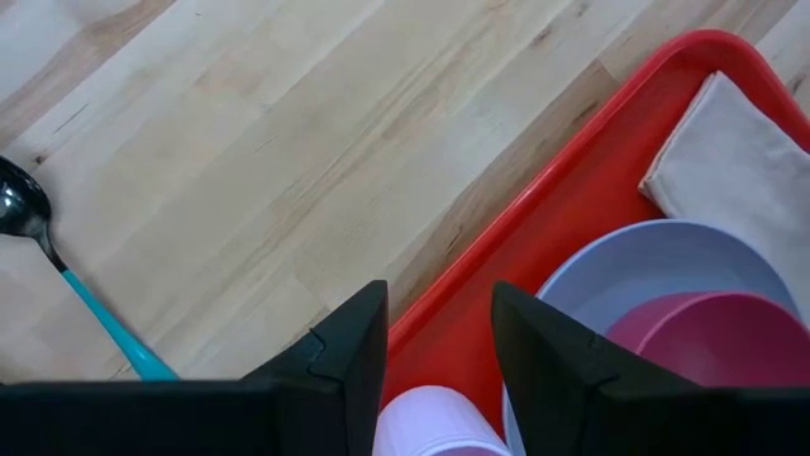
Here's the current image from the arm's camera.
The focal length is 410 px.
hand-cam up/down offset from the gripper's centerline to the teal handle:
Down 12.2 cm
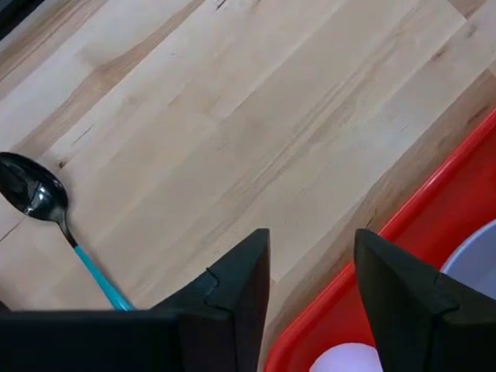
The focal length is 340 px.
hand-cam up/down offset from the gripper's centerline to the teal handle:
Down 11.7 cm
